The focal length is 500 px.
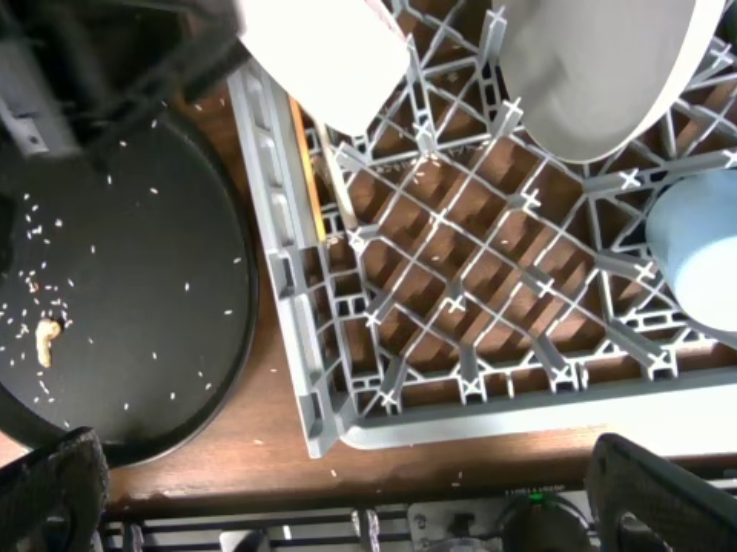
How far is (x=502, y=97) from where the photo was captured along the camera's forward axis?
0.37m

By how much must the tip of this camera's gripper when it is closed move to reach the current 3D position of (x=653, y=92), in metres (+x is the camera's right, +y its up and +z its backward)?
(0.134, 0.117, -0.136)

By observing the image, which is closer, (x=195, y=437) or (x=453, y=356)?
(x=453, y=356)

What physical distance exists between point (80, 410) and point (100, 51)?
0.40 m

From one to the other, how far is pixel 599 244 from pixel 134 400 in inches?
16.75

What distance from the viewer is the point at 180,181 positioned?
1.395 feet

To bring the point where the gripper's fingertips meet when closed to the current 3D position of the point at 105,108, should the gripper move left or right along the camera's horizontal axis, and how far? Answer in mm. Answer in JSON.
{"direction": "left", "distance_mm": 104}

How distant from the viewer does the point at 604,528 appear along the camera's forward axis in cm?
9.2

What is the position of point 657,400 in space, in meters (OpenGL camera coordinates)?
(0.206, -0.089, -0.366)

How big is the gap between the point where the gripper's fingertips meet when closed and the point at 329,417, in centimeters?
27.0

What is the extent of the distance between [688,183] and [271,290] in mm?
312

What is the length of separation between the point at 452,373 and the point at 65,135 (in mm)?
309

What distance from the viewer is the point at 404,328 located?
1.336 feet

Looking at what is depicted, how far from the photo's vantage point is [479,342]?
0.40m

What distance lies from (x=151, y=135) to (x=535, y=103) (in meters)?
0.31

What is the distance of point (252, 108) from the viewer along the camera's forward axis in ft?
1.05

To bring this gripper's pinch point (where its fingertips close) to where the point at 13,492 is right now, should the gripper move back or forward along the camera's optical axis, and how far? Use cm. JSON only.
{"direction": "back", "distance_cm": 2.8}

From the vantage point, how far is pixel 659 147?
1.181ft

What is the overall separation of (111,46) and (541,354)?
314mm

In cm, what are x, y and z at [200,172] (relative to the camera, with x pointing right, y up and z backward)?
(-14.5, 8.9, -42.1)

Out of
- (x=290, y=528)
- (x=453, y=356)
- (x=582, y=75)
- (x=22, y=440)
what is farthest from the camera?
(x=22, y=440)

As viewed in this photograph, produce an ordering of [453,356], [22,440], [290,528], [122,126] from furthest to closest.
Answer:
[22,440] > [290,528] > [453,356] > [122,126]

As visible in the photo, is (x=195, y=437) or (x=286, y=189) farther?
(x=195, y=437)

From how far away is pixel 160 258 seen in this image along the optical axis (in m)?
0.44

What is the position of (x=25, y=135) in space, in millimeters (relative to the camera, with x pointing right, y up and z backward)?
(-138, 56, -190)

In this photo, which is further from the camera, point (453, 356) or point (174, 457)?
point (174, 457)

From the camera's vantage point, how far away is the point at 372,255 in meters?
0.41
